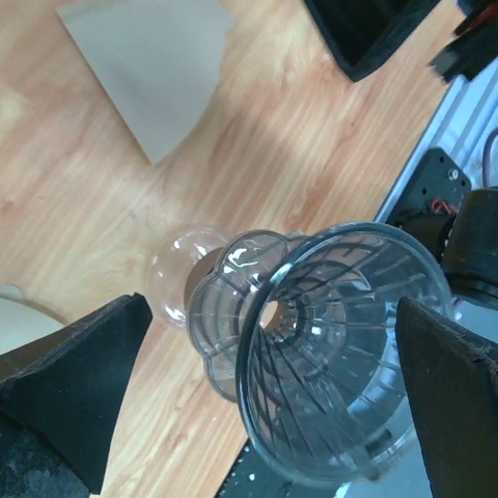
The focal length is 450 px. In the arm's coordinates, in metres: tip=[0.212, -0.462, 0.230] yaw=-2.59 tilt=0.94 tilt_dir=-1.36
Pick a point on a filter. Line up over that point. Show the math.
Filter: pixel (303, 386)
Going straight down, the gripper lands at: (148, 266)
Offset right in the image ≈ 0.040 m
Offset up in the image ≈ -0.045 m
Image right, in the arm's axes = (cos(yaw), sin(yaw)) = (cos(-2.59), sin(-2.59)) = (-0.852, -0.524)
Image up, in the arm's axes = (-sin(yaw), cos(yaw)) = (0.524, -0.852)
Move = offset right · image right + offset up · image up = 0.040 · (-0.852, -0.524) + (-0.045) · (0.524, -0.852) = (-0.058, 0.017) m
New position = tip + move = (0.212, -0.462) + (-0.058, 0.017) = (0.154, -0.445) m
Length of the move = √((-0.058)² + 0.017²) = 0.060 m
Lined up before the move (within 0.02 m)? 0.060 ≥ 0.02, so no
